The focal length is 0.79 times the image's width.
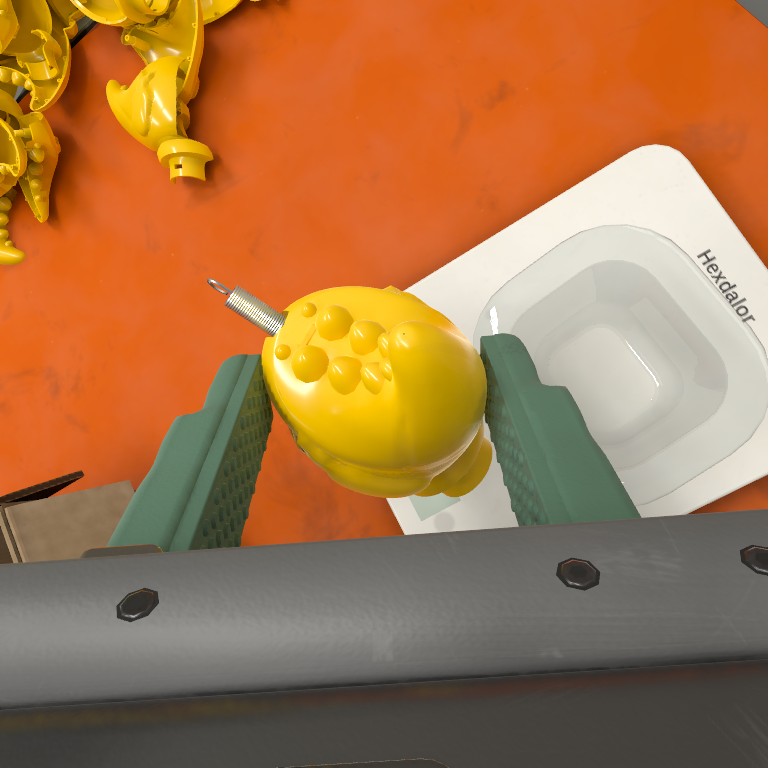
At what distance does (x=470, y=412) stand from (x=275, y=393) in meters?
0.05

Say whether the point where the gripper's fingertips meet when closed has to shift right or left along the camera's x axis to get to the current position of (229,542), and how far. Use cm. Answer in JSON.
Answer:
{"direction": "left", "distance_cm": 2.7}

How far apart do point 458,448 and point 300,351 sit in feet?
0.14

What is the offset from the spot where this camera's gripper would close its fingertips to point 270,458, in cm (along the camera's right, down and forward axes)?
(-6.6, 4.7, 20.5)

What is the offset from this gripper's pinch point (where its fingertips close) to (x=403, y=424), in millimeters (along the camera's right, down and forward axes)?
(7, 10, -35)

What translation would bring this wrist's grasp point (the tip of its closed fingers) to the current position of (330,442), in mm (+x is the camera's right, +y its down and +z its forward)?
(-10, 16, -18)

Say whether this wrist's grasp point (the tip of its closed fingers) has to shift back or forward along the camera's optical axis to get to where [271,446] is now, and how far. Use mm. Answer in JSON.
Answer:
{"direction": "forward", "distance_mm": 206}

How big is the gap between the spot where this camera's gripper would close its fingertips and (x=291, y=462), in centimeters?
21.4

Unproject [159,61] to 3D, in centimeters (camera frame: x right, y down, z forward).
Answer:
(-13.9, -20.0, 38.0)

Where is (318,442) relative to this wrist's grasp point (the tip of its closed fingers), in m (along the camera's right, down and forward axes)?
(-0.013, 0.016, -0.017)

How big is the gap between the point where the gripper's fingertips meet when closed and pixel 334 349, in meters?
0.02

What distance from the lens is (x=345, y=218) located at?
37.2 centimetres

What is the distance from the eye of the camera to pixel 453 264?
0.33 meters

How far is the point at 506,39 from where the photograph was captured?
0.36 metres

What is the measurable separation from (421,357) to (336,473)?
0.05 m

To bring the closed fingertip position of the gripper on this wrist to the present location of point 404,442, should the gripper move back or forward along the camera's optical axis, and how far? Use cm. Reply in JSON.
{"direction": "back", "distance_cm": 3.0}

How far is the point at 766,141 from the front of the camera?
31.4cm

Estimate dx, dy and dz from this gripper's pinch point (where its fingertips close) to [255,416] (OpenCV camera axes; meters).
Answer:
(-0.028, 0.009, -0.019)

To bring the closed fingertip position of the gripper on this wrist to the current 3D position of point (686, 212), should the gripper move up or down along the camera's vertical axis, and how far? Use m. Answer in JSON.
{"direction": "up", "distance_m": 0.083}

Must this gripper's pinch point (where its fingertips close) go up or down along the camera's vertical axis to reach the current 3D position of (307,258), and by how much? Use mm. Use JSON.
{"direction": "up", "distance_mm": 75}
